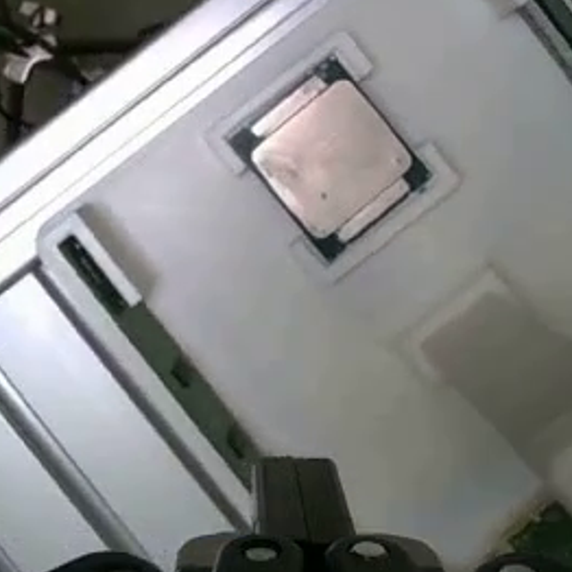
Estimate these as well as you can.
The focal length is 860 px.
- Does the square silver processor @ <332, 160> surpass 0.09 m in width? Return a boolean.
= False
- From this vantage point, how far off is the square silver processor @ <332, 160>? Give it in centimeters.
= 28
